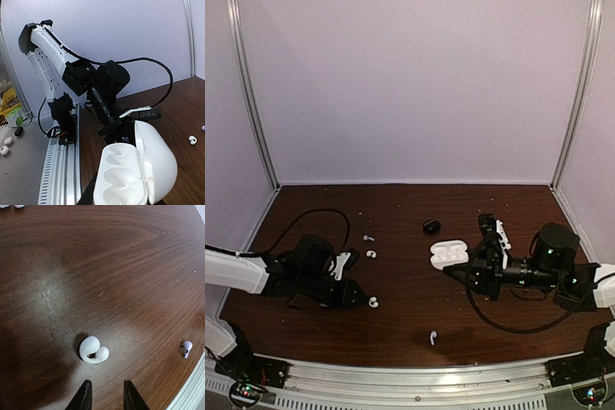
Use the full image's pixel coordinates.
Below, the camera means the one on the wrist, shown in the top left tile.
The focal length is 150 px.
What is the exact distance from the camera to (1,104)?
899 millimetres

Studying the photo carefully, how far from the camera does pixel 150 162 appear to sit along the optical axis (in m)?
0.064

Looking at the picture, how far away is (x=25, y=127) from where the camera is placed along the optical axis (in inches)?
27.27

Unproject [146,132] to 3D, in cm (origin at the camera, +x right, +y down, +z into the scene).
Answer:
(2.6, 1.8, 8.1)

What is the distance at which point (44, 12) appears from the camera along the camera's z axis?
55.7 cm

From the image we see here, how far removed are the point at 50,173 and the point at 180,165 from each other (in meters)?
0.374

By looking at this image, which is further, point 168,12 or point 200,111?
point 168,12

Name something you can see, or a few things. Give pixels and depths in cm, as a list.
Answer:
- open white charging case (121,181): 6.8 cm

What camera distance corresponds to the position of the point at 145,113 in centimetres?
31.1

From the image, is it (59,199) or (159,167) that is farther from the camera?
(59,199)

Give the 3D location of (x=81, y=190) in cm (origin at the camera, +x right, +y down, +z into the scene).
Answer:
(-5.8, 22.4, 32.4)

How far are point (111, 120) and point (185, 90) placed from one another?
1.613 feet

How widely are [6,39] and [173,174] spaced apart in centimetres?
82.0

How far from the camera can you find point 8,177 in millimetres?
398

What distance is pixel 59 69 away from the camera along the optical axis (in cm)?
37.0

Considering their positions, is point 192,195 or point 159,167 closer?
point 159,167

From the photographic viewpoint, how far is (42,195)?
1.060ft

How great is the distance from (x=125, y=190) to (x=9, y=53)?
0.794 m
